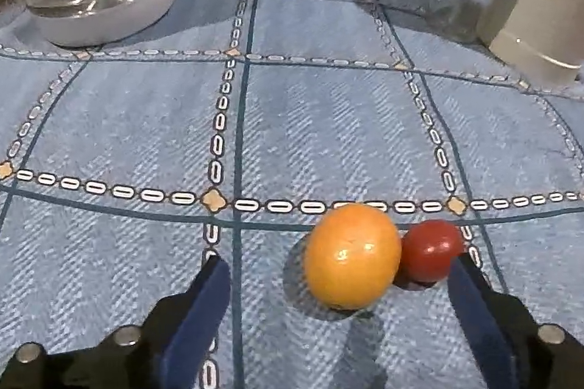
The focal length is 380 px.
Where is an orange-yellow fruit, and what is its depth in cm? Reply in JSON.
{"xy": [351, 263], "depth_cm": 13.3}
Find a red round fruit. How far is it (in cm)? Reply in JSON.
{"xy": [432, 244], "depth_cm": 15.3}
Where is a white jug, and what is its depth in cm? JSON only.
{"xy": [544, 22], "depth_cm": 30.6}
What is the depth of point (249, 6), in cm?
31.2
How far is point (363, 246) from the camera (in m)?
0.137
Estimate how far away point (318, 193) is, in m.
0.186
